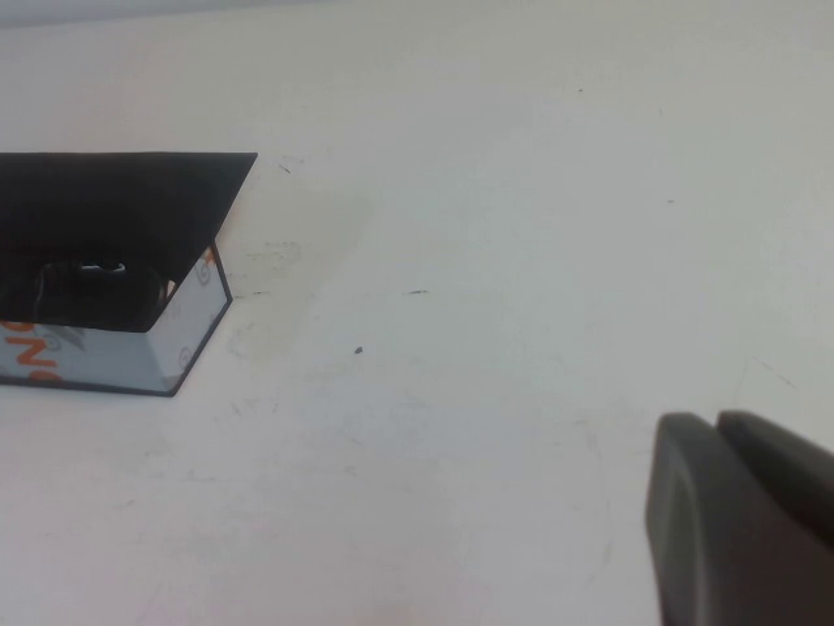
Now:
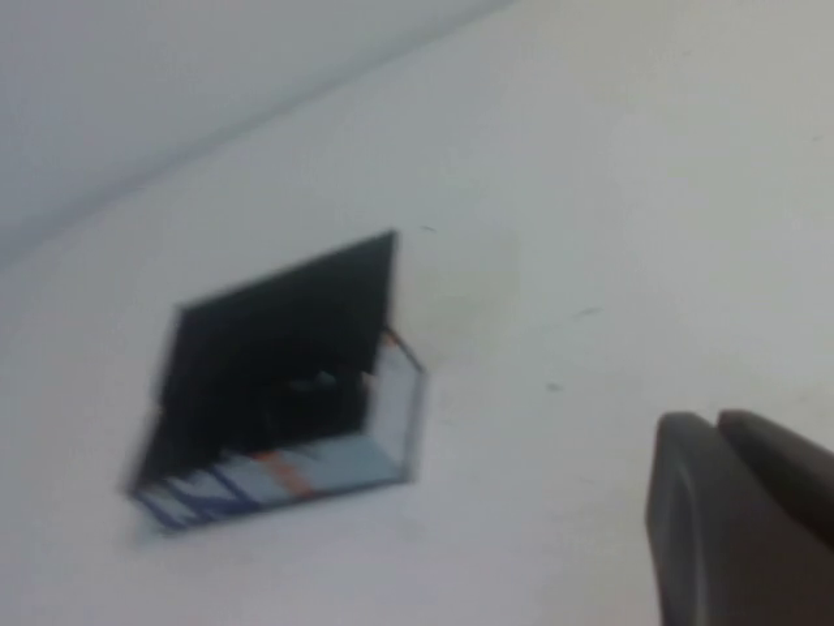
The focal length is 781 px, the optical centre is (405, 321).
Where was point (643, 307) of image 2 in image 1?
[465, 307]
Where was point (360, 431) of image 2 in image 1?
[141, 335]
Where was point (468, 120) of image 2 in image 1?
[359, 79]
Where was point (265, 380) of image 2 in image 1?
[51, 248]
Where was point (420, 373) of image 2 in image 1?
[227, 299]
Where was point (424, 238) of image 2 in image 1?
[277, 172]
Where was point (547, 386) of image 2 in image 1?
[351, 352]
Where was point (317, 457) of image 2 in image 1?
[82, 346]
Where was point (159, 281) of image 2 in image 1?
out of view
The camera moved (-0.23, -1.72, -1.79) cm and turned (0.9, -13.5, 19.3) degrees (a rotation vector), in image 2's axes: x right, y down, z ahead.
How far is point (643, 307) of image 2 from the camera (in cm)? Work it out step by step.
In image 1: (465, 307)
Lens distortion: small
With the camera's turn undone = (465, 307) rotated by (-0.9, 13.5, -19.3) degrees = (647, 267)
Shift in y = 267 - 307 = -40 px
Pixels from centre = 267 - 321 = -54 px
Depth = (focal length * move down - pixels from centre * move ahead) / shift = (781 * (-1.72) - (-54) * (-1.79)) / (-40) = (-1343.32 - 96.66) / (-40) = -1439.98 / (-40) = 36.0 cm
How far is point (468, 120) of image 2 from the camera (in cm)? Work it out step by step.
In image 1: (359, 79)
Lens distortion: small
With the camera's turn undone = (359, 79) rotated by (-0.9, 13.5, -19.3) degrees = (465, 90)
Shift in y = 90 - 120 = -30 px
Pixels from centre = 90 - 321 = -231 px
Depth = (focal length * move down - pixels from centre * move ahead) / shift = (781 * (-1.72) - (-231) * (-1.79)) / (-30) = (-1343.32 - 413.49) / (-30) = -1756.81 / (-30) = 58.6 cm
